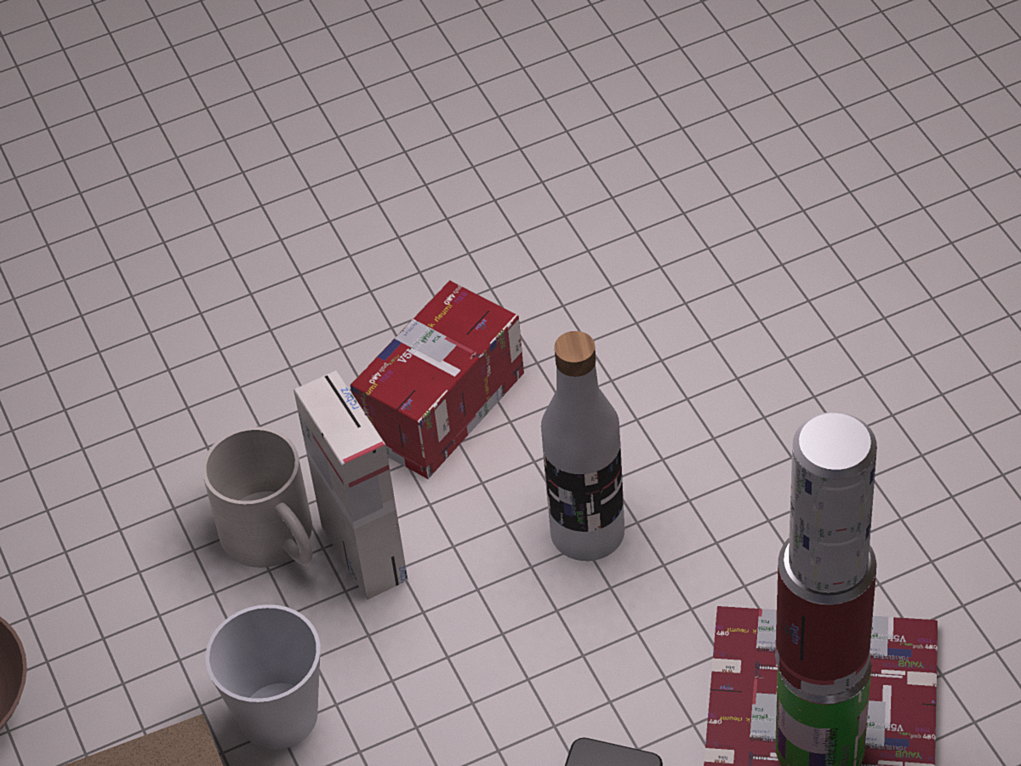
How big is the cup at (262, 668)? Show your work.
Actual size: about 10.9 cm
Edge pixels: (262, 605), (262, 747)
Size in the image = 747 - 605 = 142 px
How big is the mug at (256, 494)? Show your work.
Actual size: about 11.3 cm
Edge pixels: (242, 428), (271, 565)
Size in the image = sqrt((271 - 242)^2 + (565 - 428)^2) = 140 px
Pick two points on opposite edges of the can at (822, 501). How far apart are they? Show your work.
Actual size: about 5.2 cm
Edge pixels: (791, 500), (872, 503)
Size in the image = sqrt((872 - 791)^2 + (503 - 500)^2) = 81 px
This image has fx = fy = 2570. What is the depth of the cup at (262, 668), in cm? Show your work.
Depth = focal length * actual size / size in the image = 2570 * 10.9 / 142 = 197.3 cm
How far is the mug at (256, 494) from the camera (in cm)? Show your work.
Depth = focal length * actual size / size in the image = 2570 * 11.3 / 140 = 207.4 cm
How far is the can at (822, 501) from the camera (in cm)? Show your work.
Depth = focal length * actual size / size in the image = 2570 * 5.2 / 81 = 165.0 cm
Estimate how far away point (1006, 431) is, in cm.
210.3
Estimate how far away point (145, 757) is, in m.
1.888
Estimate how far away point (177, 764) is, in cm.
188.2
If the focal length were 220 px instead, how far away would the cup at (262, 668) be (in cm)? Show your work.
Depth = focal length * actual size / size in the image = 220 * 10.9 / 142 = 16.9 cm
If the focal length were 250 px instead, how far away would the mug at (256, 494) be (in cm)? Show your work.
Depth = focal length * actual size / size in the image = 250 * 11.3 / 140 = 20.2 cm
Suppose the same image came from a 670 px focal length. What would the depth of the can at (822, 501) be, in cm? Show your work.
Depth = focal length * actual size / size in the image = 670 * 5.2 / 81 = 43.0 cm
